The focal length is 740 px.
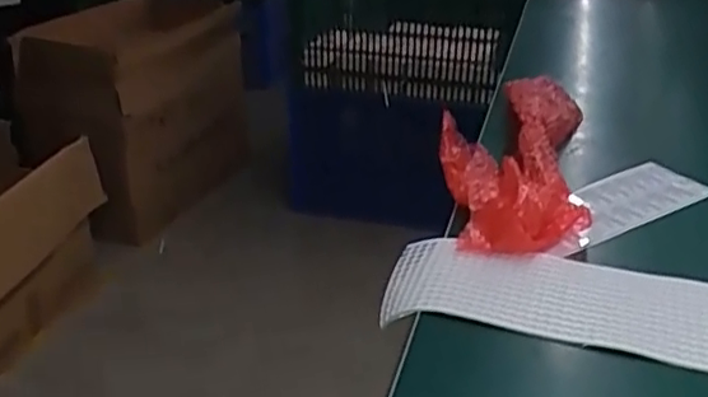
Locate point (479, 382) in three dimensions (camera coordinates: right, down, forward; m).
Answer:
(0.094, 0.139, 0.555)

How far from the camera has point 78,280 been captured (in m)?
1.543

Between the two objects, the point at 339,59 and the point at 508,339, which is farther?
the point at 339,59

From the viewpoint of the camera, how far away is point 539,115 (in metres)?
0.846

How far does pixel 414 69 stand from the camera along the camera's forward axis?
1.862 m

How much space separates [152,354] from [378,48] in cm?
91.7

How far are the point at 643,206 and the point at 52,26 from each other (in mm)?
1407

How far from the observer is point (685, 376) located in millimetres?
549

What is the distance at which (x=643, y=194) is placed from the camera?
0.801 metres

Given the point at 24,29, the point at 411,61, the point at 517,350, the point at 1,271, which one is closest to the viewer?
the point at 517,350

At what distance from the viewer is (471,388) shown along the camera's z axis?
55.1cm

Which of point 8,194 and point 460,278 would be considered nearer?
point 460,278

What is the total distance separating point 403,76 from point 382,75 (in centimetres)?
5.4

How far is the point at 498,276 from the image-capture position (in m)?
0.670

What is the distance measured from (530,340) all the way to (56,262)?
3.963ft

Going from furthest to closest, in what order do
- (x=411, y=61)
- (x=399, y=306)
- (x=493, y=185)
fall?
(x=411, y=61)
(x=493, y=185)
(x=399, y=306)

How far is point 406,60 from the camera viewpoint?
1842 millimetres

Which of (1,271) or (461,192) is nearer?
(461,192)

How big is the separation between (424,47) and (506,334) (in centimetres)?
131.1

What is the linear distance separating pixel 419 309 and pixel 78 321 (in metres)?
1.121

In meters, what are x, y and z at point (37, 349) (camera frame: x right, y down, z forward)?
(-0.648, 0.309, 1.511)

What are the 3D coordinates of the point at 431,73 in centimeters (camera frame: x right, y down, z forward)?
(19.6, -31.9, 187.4)

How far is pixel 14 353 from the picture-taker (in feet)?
4.872
